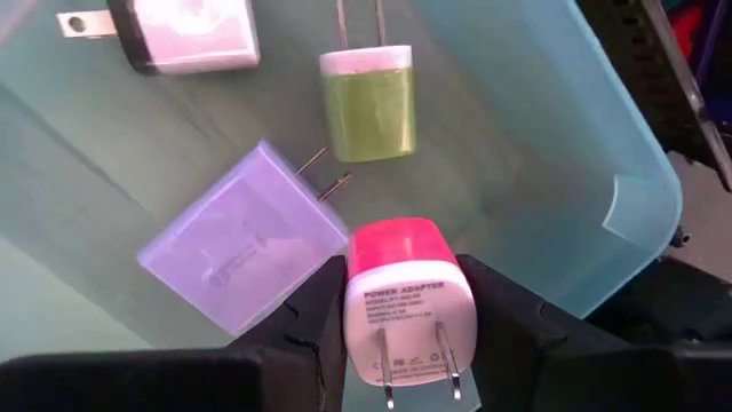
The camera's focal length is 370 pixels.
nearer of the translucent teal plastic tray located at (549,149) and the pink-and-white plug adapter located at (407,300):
The pink-and-white plug adapter.
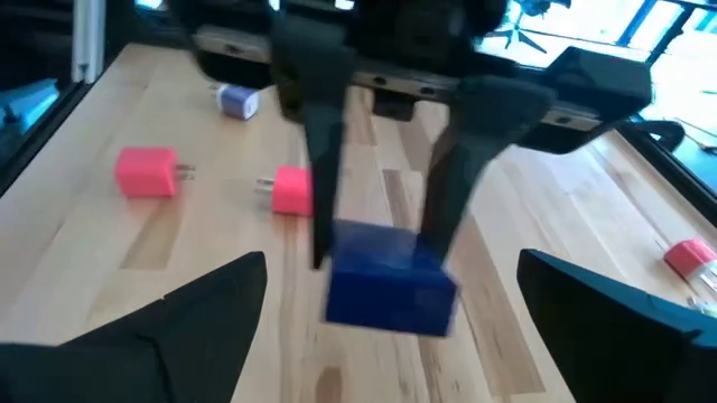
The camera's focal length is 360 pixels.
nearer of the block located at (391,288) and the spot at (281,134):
The block located at (391,288).
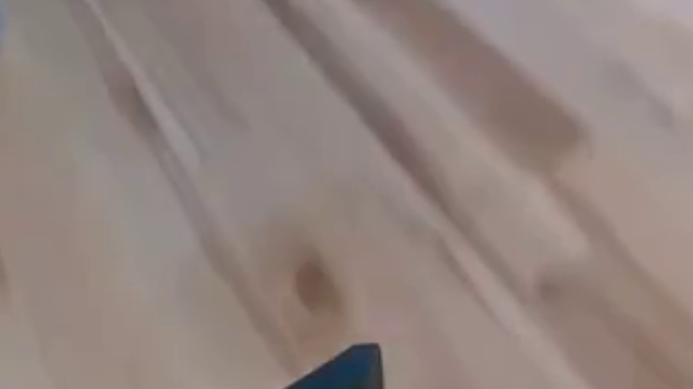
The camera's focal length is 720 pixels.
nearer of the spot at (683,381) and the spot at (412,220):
The spot at (683,381).
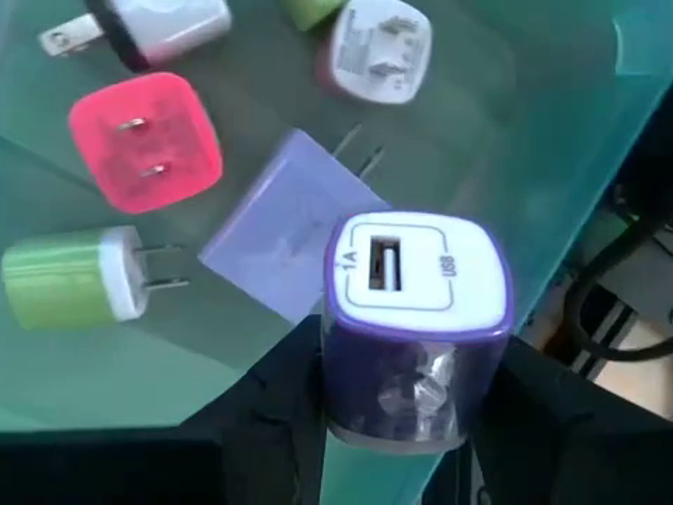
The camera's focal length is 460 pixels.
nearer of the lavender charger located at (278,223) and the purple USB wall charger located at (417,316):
The purple USB wall charger.
